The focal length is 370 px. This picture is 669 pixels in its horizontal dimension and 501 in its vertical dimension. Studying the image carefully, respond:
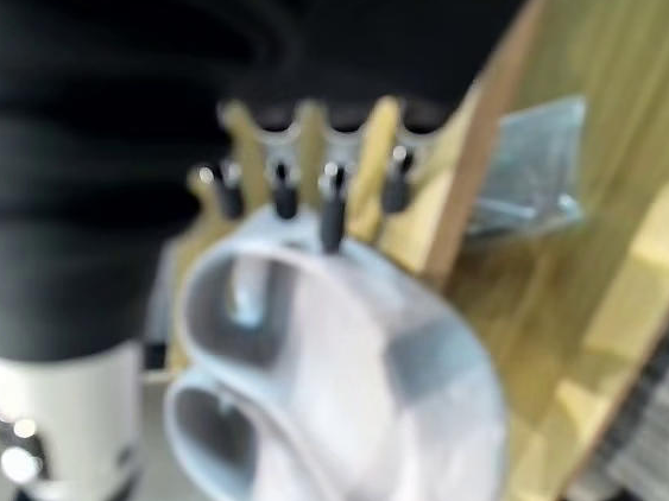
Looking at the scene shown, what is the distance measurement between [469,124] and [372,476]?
0.161 meters

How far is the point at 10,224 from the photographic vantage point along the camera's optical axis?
0.213 feet

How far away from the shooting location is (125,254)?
0.071 meters

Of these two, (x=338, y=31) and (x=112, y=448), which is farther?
(x=112, y=448)

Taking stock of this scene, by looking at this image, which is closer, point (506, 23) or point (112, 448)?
point (506, 23)

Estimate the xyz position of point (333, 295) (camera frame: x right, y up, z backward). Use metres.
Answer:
(-0.001, -0.020, -0.166)

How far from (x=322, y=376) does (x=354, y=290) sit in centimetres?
6.9

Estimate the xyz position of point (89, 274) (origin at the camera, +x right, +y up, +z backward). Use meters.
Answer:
(-0.047, -0.005, -0.070)

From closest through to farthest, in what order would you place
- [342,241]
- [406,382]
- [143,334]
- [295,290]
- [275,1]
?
1. [275,1]
2. [143,334]
3. [406,382]
4. [342,241]
5. [295,290]

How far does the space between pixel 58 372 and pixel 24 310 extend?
0.065 feet

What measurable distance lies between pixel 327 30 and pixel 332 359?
15.0 centimetres

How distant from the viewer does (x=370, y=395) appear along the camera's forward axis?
166mm

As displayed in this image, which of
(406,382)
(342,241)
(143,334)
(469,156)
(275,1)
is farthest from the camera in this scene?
(469,156)

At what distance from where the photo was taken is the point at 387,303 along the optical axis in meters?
0.135

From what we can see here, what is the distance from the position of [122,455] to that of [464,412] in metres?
0.108

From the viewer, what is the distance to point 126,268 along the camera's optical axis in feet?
0.242

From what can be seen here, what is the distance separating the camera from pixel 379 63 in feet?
0.248

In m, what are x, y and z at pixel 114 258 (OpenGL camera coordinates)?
(-0.042, -0.002, -0.070)

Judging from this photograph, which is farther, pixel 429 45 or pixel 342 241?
pixel 342 241

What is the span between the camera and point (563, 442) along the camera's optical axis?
0.312 metres

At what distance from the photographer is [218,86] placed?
0.211ft

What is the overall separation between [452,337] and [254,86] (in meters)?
0.101

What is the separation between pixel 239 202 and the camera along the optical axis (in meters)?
0.141
